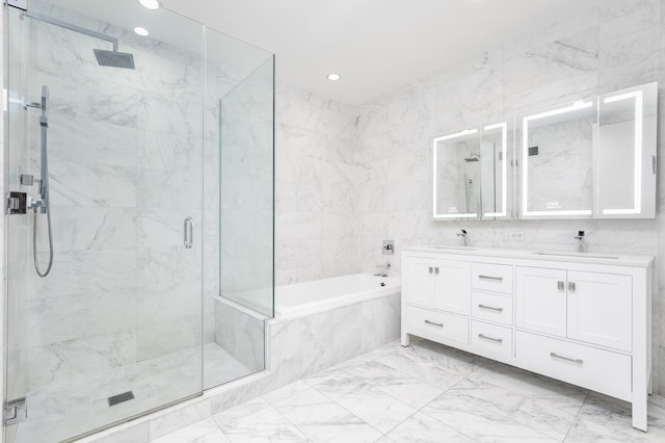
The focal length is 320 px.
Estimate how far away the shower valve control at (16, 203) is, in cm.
137.4
